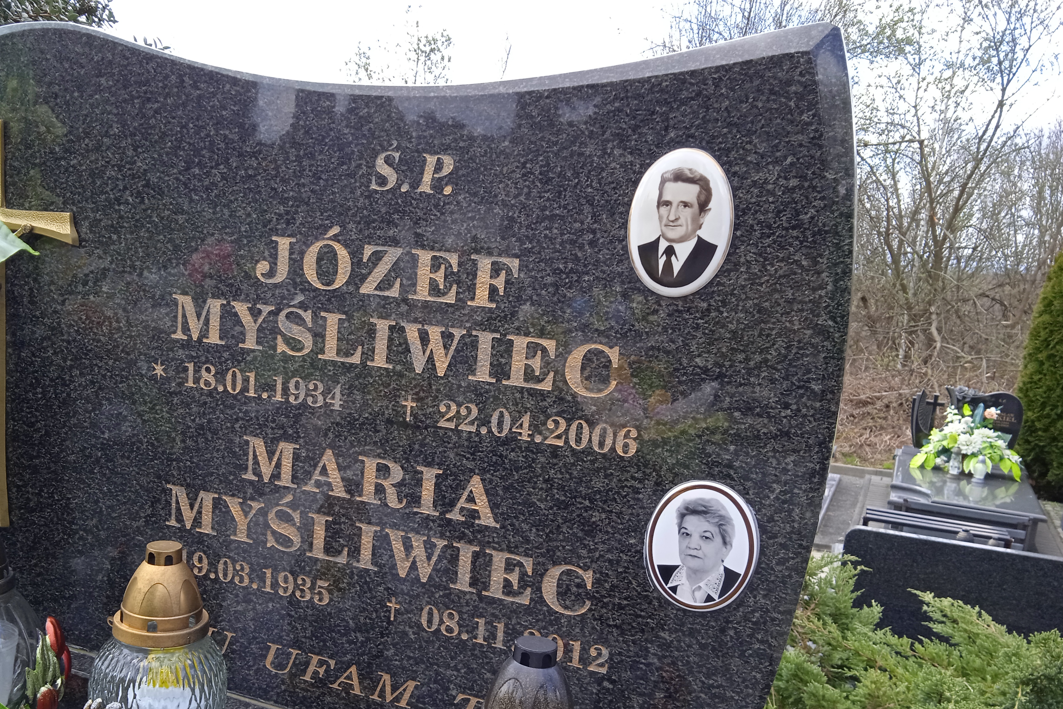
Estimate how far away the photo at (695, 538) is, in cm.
87.0
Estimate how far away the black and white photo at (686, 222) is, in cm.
83.6
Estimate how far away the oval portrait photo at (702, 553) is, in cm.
87.0
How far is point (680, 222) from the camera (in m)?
0.83
